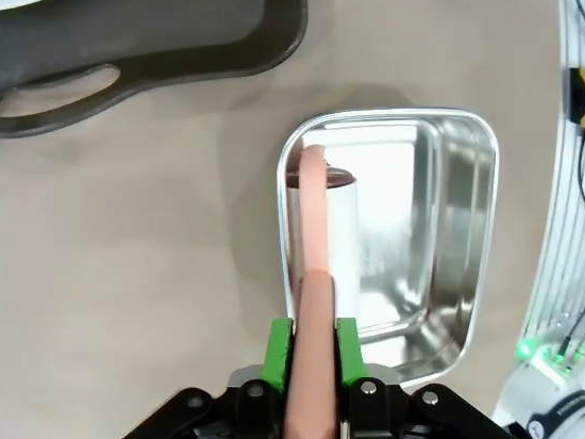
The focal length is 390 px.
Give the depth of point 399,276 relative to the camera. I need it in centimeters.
28.0 centimeters
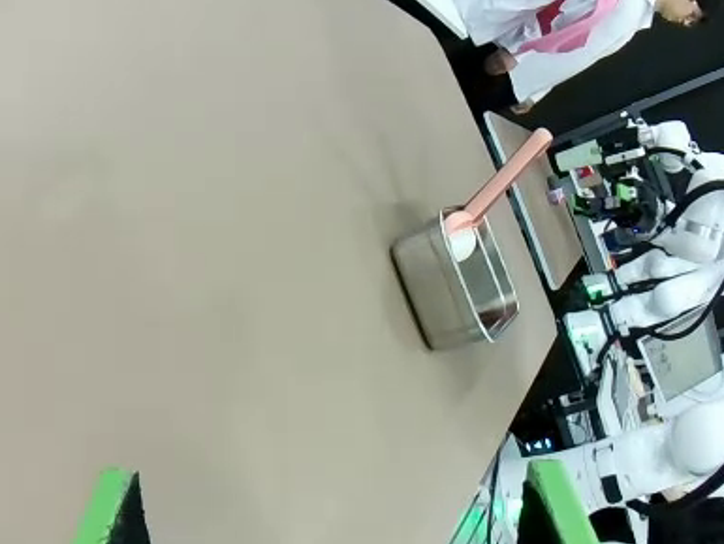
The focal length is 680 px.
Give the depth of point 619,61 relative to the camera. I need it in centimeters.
444.4 centimeters
